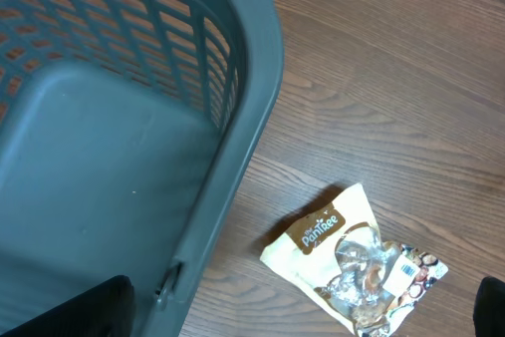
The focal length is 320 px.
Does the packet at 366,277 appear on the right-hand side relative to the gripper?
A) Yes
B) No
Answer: A) Yes
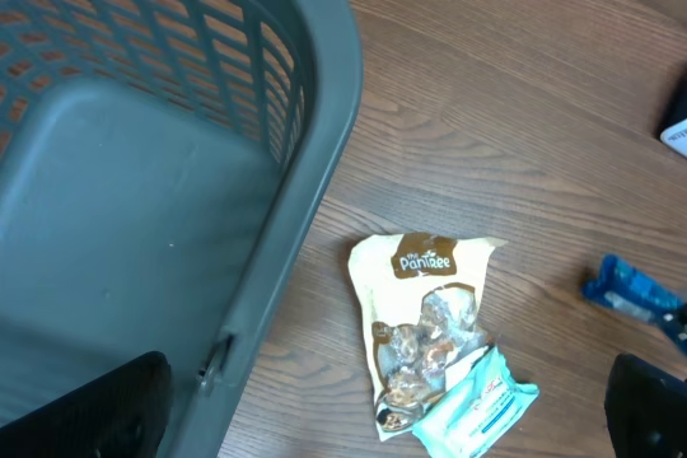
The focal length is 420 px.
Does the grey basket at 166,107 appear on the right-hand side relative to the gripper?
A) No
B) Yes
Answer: A) No
